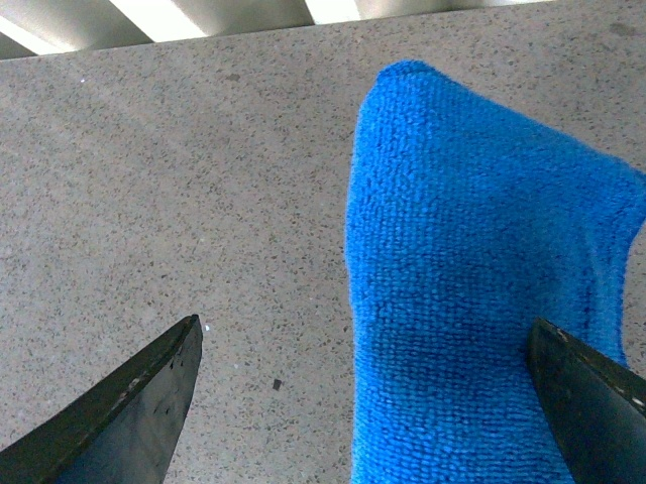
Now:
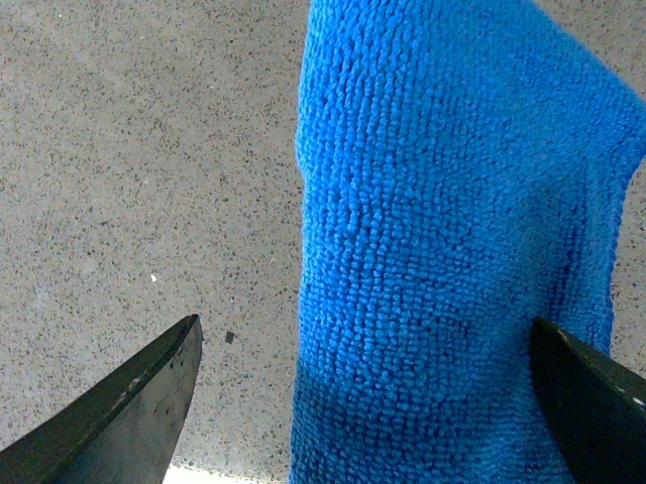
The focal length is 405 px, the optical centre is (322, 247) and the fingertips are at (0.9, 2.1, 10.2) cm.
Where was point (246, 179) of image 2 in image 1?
[293, 239]
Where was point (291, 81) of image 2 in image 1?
[333, 151]
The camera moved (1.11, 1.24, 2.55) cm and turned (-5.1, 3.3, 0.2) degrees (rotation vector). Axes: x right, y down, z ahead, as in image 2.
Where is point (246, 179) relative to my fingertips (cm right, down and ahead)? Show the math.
Match in image 1: (293, 239)
Lens distortion: small
Corrected for the turn = (293, 239) rotated by (5.1, -3.3, -0.2) degrees = (269, 203)
Parallax in y = 203 − 179 = 24 px
Pixels from centre = 203 − 247 = -44 px
Depth = (focal length × move down − pixels from centre × move ahead) / parallax = (405 × 1.24 − (-44) × 2.55) / 24 = (502.2 − (-112.2)) / 24 = 614.4 / 24 = 25.6 cm
Right of the camera = (x − centre x) × depth / focal length = (246 − 322) × 25.6 / 405 = -4.8 cm
Down from the camera = (y − centre y) × depth / focal length = (179 − 247) × 25.6 / 405 = -4.3 cm
From the fingertips = (right, down, depth) − fingertips = (-4.8, -4.3, 25.6) − (0.9, 2.1, 10.2) = (-5.7, -6.4, 15.4) cm
Between the fingers? no
